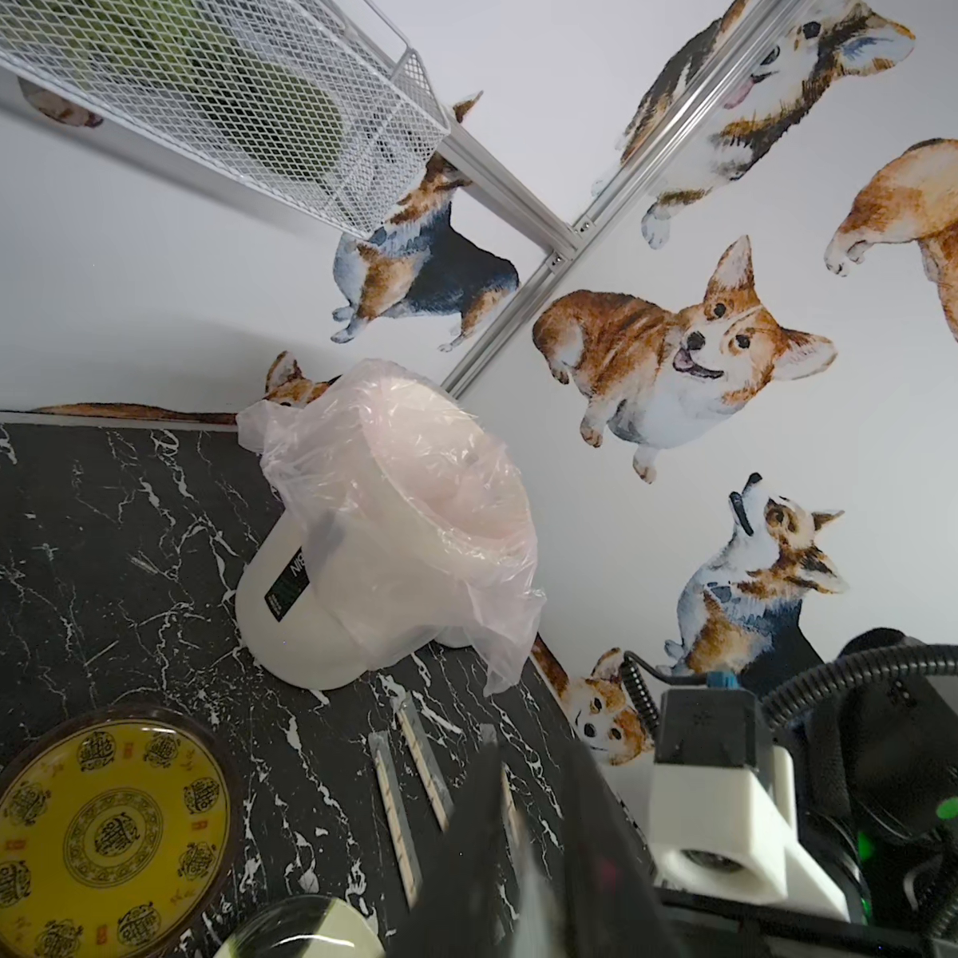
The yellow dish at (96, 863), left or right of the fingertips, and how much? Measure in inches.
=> 10.8 left
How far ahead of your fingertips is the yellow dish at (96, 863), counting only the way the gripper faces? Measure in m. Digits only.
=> 0.132
